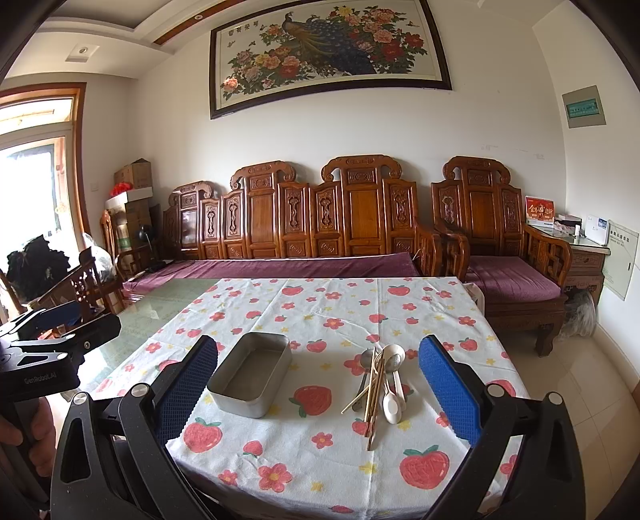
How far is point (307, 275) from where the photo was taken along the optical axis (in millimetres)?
1315

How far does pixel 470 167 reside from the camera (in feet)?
4.23

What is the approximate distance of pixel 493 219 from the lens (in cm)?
130.5

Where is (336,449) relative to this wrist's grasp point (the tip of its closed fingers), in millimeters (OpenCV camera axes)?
(28, 252, 191)

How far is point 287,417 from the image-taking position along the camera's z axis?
0.39m

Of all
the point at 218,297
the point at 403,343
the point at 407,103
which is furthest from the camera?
the point at 407,103

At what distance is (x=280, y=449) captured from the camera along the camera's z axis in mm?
324

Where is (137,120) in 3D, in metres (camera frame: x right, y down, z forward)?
(-1.919, -1.586, 1.714)

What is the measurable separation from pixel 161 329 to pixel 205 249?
1263 mm

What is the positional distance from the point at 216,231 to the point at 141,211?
2.716 ft

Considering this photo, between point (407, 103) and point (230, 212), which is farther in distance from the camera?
point (230, 212)

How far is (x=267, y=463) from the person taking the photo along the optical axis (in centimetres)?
29.8

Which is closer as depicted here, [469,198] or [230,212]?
[469,198]

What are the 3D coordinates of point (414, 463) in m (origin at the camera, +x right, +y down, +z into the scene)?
(0.146, 0.297, 0.269)

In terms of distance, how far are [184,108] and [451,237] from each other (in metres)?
2.28

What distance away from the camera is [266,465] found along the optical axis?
29.3cm

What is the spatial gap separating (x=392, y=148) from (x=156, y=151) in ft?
6.90

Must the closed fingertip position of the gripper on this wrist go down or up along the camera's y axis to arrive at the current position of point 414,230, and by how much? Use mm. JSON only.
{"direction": "up", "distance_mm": 285}

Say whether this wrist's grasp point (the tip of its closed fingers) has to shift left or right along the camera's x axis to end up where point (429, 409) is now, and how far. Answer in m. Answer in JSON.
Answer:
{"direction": "right", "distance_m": 0.202}

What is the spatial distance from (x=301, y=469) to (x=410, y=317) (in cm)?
50.1

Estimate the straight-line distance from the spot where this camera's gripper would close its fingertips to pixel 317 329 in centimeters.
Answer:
54.2

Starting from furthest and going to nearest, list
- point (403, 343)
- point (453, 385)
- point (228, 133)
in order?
point (228, 133) → point (403, 343) → point (453, 385)

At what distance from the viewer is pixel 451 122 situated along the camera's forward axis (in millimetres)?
1254

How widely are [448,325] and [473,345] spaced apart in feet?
0.33

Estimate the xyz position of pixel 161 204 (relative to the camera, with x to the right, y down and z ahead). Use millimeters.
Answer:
(-1500, -626, 1955)

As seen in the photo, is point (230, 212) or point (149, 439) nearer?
point (149, 439)

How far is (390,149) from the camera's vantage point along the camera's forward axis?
1433 mm
